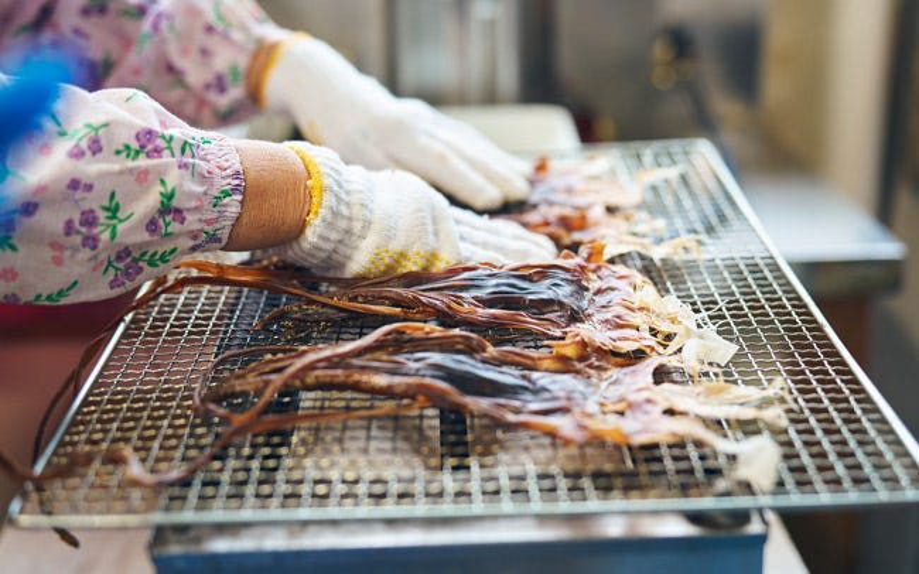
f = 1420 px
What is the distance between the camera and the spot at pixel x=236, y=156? about 33.4 inches
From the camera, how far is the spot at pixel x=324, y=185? about 33.9 inches
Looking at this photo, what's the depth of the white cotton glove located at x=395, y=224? about 34.9 inches
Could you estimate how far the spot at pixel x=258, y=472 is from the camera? about 29.6 inches
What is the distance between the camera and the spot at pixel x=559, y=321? about 33.7 inches
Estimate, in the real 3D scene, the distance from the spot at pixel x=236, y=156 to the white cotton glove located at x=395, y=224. about 4.2 inches
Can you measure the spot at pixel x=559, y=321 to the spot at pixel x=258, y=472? about 8.3 inches
